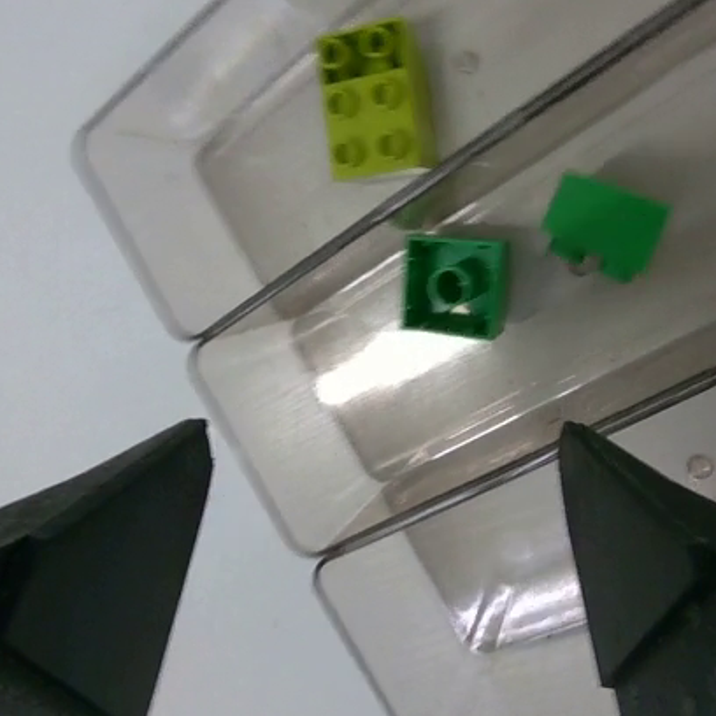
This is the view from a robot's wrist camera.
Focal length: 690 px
Q: Suppose the photo is turned upside down. Does the green brick at column 457, row 276 end up nearer the top than the yellow-green lego at column 371, row 69?
1) yes 2) no
A: 1
Q: Suppose you tipped the photo onto its side so its top edge faced right. Which of the green brick at column 457, row 276 or the yellow-green lego at column 371, row 69 would sit nearer the right edge?
1) the green brick 2) the yellow-green lego
A: 2
